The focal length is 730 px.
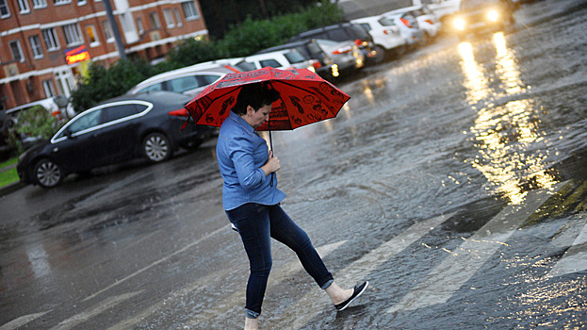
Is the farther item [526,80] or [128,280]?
[526,80]

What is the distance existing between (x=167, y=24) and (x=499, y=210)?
63824mm

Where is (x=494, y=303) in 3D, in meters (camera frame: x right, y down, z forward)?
(1.23, 0.85, 4.50)

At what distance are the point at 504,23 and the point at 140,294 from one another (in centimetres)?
2519

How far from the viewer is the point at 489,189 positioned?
23.9 feet

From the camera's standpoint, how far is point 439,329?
430cm

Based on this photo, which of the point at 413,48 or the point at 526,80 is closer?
the point at 526,80

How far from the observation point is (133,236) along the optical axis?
9.36 metres

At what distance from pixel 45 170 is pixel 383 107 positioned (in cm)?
770

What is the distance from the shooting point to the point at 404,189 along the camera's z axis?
8.09 m

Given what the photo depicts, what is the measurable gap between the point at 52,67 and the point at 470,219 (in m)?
54.0

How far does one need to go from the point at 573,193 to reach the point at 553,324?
266cm

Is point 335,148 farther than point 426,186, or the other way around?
point 335,148

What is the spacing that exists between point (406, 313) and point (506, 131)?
5.74 meters

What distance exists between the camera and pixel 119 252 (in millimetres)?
8648

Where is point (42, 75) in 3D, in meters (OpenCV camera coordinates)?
(-19.03, -6.76, 55.50)

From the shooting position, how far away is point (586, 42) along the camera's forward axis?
53.7ft

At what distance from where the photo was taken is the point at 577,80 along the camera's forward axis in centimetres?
1212

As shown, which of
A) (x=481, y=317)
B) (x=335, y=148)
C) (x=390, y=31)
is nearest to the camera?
(x=481, y=317)

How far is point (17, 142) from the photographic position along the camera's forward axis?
2455 centimetres

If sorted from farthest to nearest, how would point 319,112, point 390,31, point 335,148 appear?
point 390,31 > point 335,148 > point 319,112

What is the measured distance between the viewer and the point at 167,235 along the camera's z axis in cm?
887

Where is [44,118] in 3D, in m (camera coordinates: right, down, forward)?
(-8.13, -1.52, 23.88)
